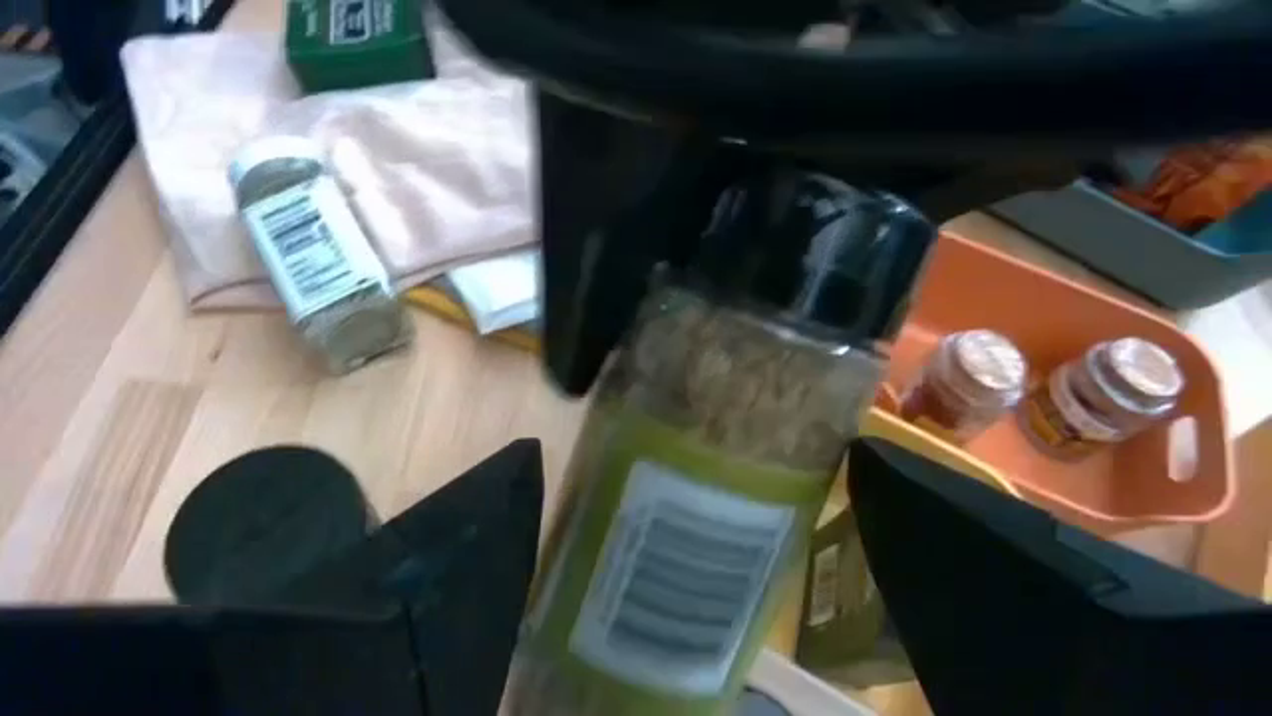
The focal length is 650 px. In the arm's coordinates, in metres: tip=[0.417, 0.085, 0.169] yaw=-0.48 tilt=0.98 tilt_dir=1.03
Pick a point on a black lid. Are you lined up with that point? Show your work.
Black lid: pixel (845, 255)
Where the gripper would land if lowered vertically: (696, 470)
Gap right in the image ≈ 0.015 m
Gap up in the image ≈ 0.013 m
Image right, in the arm's axes = (cos(yaw), sin(yaw)) = (cos(-0.48), sin(-0.48)) = (0.887, -0.462)
Image up, in the arm's axes = (-sin(yaw), cos(yaw)) = (0.462, 0.887)
Move = gap right * image right + gap up * image up = 0.015 * (0.887, -0.462) + 0.013 * (0.462, 0.887) = (0.019, 0.005) m
New position = tip + move = (0.417, 0.085) + (0.019, 0.005) = (0.436, 0.090) m
Length of the move = sqrt(0.019^2 + 0.005^2) = 0.01965 m
Lined up (within 0.02 m)? 0.01965 < 0.02, so yes
